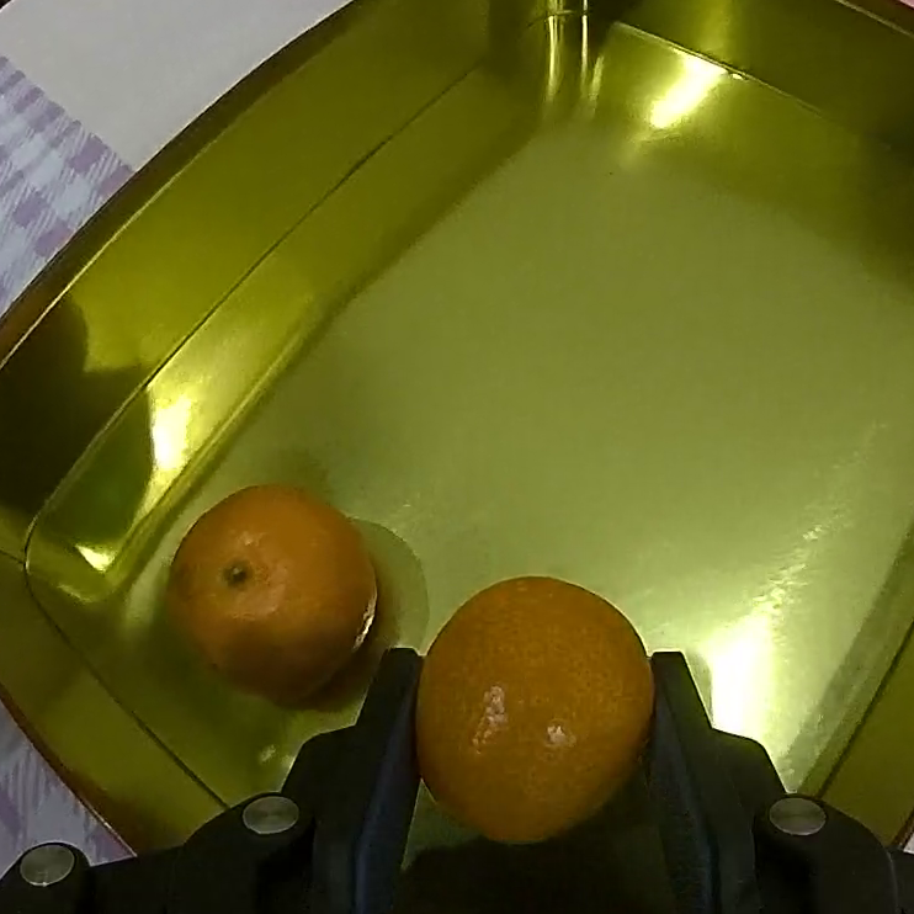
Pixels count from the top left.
In this image, the depth of the gold tray is roughly eighteen centimetres.
In this image, the depth of the orange at (536, 694) is roughly ten centimetres.
To grasp the orange at (536, 694), the gripper must open about three centimetres.
The vector from the gold tray at (625, 254) to the orange at (536, 694) has a length of eleven centimetres.
